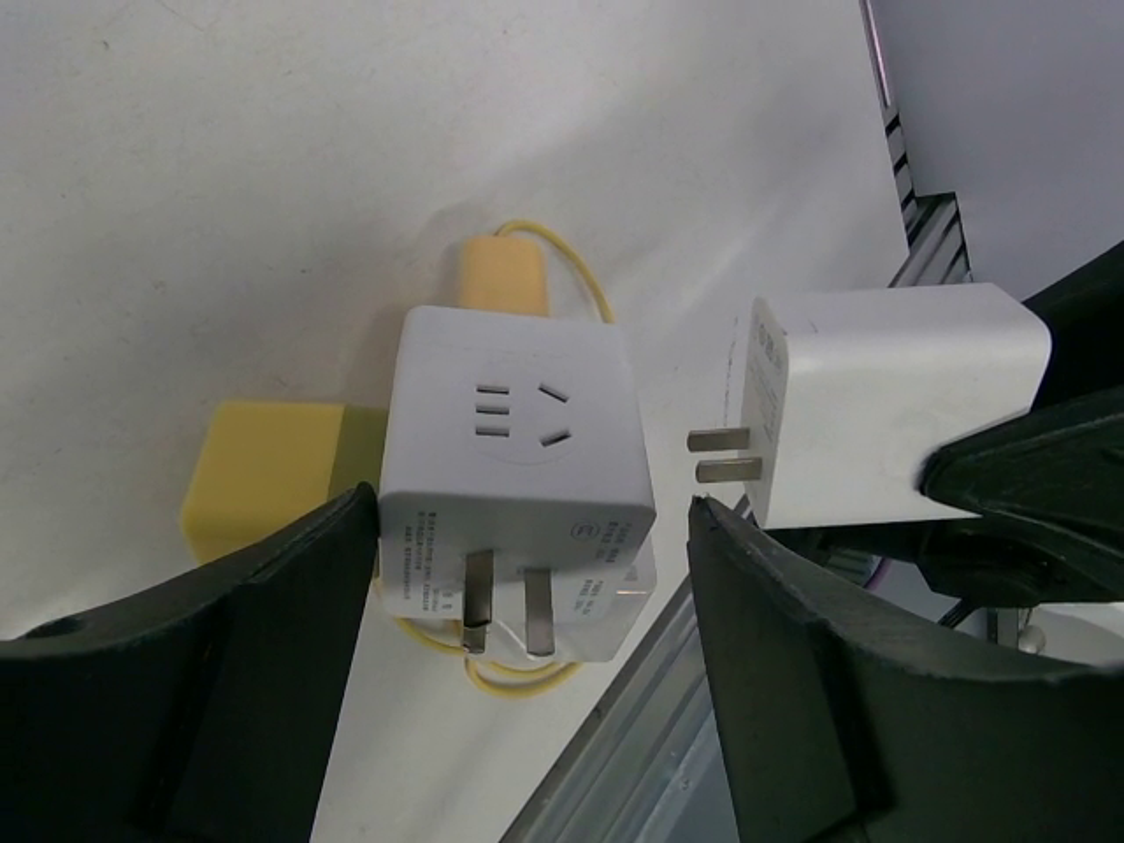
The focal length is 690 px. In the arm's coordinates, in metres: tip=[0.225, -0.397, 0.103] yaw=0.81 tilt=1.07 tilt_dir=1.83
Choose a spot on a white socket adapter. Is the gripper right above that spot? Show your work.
White socket adapter: at (517, 482)
Going straight down, the gripper lands at: (532, 507)
Error right in the image ≈ -0.004 m
Error up in the image ≈ 0.006 m
Image right, in the arm's axes = (cos(yaw), sin(yaw)) = (cos(0.81), sin(0.81)) = (0.689, 0.724)
Image up, in the arm's axes = (-sin(yaw), cos(yaw)) = (-0.724, 0.689)
Move = error right × image right + error up × image up = -0.004 × (0.689, 0.724) + 0.006 × (-0.724, 0.689) = (-0.007, 0.001) m
Goal = tip + move = (0.225, -0.397) + (-0.007, 0.001) = (0.218, -0.396) m
Length of the move = √((-0.007)² + 0.001²) = 0.007 m
Lined up (within 0.02 m)? 0.007 < 0.02, so yes
